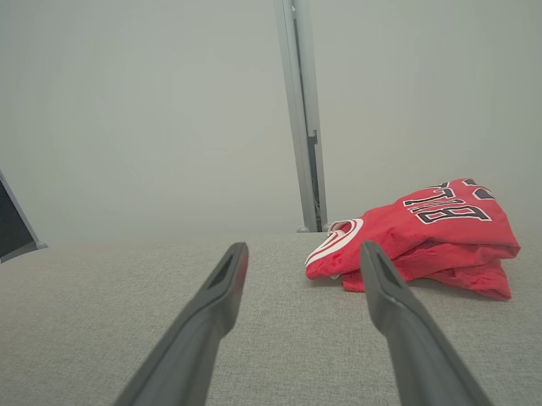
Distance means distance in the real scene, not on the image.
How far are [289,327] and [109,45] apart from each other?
85.5cm

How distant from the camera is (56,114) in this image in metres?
0.89

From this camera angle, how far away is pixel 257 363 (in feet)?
0.79

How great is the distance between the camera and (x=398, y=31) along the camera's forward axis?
0.61 metres

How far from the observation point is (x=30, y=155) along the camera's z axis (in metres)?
0.96

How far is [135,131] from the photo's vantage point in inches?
33.40

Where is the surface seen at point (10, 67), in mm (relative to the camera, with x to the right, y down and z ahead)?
(-742, -385, 864)

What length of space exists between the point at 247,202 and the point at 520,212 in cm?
74.1

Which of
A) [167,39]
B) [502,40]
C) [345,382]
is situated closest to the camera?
[345,382]

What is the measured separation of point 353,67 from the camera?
0.66 meters

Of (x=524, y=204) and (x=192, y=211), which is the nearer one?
(x=524, y=204)

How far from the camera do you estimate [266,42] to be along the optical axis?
69.2 centimetres

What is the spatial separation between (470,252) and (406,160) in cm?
47.2

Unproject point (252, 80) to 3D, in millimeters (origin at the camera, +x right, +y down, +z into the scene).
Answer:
(-44, -305, 727)

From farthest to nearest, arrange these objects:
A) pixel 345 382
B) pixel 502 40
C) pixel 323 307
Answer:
pixel 502 40 > pixel 323 307 > pixel 345 382

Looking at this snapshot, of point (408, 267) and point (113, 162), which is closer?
point (408, 267)

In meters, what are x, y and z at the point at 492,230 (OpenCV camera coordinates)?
(0.229, 0.028, 0.262)

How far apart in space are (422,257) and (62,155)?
105.7 cm

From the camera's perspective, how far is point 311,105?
71.2 centimetres

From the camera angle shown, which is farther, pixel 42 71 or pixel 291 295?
pixel 42 71

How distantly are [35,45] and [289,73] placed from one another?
70.7 centimetres

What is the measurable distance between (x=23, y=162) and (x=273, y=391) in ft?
3.76

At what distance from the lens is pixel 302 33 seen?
2.189 ft
